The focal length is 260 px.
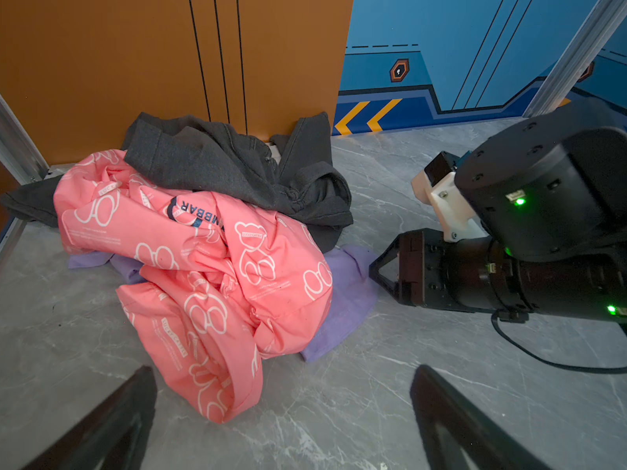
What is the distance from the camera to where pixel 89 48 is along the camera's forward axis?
1.224 ft

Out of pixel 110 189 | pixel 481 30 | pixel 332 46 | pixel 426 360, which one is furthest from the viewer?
pixel 481 30

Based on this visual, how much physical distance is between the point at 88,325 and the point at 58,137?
0.37 meters

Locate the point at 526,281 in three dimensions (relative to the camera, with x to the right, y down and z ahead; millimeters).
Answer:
(152, 31, 206)

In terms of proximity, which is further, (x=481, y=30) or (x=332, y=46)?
(x=481, y=30)

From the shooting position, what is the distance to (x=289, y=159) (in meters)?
0.51

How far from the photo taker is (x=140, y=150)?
226 millimetres

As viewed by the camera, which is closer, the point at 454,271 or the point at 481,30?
the point at 454,271

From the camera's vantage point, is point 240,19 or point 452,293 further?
point 240,19

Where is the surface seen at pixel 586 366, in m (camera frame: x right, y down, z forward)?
(0.312, 0.142, 0.338)

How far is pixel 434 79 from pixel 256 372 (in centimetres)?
68.7

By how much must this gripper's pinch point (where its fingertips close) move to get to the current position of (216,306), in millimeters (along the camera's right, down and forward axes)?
(-71, 6, 116)

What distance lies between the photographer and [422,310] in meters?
0.35

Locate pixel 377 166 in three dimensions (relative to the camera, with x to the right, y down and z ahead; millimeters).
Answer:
(127, -132, 550)

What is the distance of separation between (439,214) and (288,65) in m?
0.40

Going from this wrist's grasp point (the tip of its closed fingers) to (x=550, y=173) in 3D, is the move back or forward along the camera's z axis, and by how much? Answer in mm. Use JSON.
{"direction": "forward", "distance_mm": 52}

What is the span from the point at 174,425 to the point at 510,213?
310mm

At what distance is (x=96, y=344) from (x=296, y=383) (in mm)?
222

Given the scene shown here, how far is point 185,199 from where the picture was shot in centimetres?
23.9

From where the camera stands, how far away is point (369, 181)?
51.6 centimetres

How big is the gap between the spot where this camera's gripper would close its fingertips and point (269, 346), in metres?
0.15

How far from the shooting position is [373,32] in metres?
0.51

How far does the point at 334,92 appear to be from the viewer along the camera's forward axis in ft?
1.85

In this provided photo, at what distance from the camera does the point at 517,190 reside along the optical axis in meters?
0.15

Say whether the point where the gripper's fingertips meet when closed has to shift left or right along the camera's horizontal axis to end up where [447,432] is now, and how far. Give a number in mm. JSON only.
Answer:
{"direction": "right", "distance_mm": 50}

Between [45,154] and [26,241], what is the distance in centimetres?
21.5

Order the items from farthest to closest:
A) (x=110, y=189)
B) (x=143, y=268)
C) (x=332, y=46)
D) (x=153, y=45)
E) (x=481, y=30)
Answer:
(x=481, y=30) → (x=332, y=46) → (x=153, y=45) → (x=143, y=268) → (x=110, y=189)
